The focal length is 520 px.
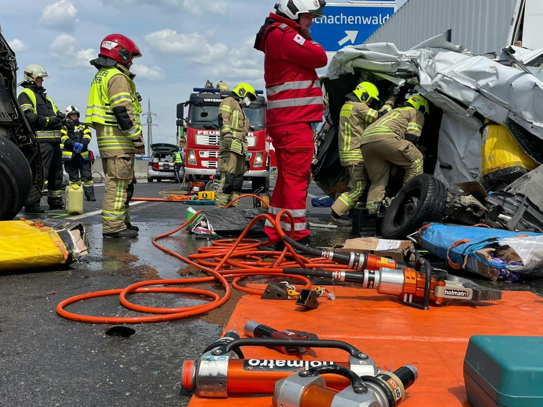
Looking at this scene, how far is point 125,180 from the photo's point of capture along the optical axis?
5.23 meters

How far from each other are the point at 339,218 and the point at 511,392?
5.90 meters

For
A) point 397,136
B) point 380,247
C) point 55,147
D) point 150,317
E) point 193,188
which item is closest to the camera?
point 150,317

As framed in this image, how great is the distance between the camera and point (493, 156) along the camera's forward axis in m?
5.10

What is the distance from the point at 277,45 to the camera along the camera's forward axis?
4.34 m

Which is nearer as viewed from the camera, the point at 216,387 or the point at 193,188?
the point at 216,387

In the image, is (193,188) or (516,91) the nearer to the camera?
(516,91)

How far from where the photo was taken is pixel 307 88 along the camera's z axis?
14.5ft

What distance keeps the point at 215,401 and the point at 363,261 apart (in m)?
1.66

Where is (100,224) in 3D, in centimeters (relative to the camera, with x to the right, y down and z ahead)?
(-207, 25, 646)

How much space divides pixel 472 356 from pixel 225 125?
6.31m

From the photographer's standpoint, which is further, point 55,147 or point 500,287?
point 55,147

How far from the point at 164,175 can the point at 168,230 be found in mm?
14560

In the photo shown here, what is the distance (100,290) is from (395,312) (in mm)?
1777

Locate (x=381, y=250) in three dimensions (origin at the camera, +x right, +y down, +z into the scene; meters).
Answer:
(0.86, 0.37, 3.97)

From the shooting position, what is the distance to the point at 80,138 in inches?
431

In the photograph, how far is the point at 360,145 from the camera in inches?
240

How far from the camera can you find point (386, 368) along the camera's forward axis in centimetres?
179

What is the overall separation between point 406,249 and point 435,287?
1293 millimetres

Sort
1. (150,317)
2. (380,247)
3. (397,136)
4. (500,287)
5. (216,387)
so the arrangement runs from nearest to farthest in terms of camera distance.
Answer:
(216,387) → (150,317) → (500,287) → (380,247) → (397,136)

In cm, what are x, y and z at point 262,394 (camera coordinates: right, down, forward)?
(-3, 63, 171)

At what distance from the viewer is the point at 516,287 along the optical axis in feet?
11.4

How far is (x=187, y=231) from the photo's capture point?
18.8ft
